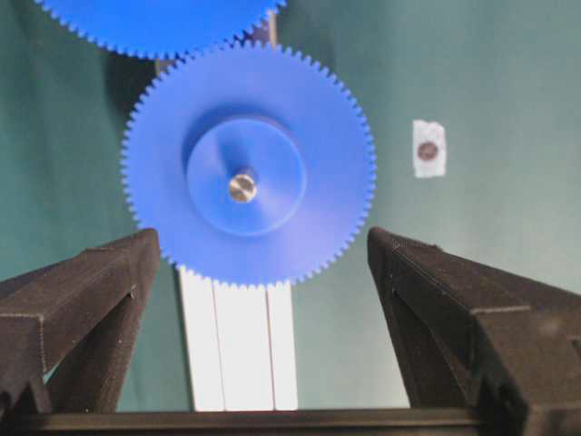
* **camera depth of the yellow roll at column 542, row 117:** can't see any yellow roll
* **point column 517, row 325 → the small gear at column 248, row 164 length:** 14.6 centimetres
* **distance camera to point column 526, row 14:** 31.2 centimetres
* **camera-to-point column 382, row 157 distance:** 33.7 centimetres
